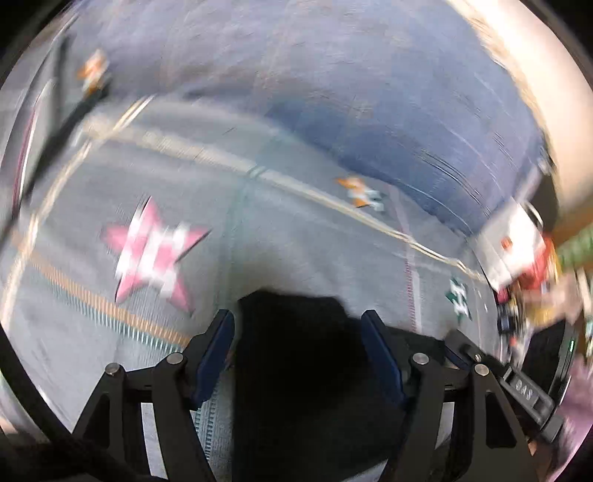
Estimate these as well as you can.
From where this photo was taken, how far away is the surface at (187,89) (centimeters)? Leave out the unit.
25.9
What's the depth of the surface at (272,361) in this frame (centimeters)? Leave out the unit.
16.3
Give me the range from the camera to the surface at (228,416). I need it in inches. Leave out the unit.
5.4
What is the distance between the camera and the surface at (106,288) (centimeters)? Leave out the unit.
13.8
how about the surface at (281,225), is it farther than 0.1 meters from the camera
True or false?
True
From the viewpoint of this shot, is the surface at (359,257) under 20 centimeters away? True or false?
False
